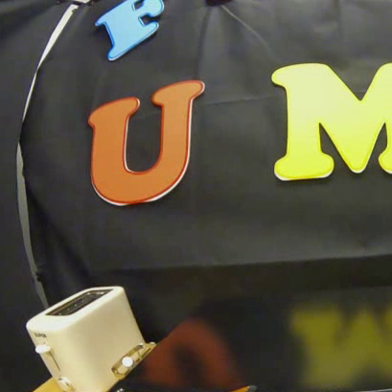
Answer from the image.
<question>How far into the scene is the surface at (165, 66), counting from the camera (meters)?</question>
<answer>It's roughly 0.717 m from the lens.</answer>
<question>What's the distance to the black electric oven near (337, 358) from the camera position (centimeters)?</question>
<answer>Somewhere near 15.7 cm.</answer>
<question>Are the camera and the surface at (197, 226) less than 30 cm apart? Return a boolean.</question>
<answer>False</answer>
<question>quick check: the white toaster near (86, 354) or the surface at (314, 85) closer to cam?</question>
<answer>Closer: the white toaster near (86, 354)</answer>
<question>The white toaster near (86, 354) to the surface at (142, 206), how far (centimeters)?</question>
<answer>I get 34.9 cm.</answer>
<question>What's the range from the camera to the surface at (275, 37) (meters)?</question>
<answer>That's 0.617 m.</answer>
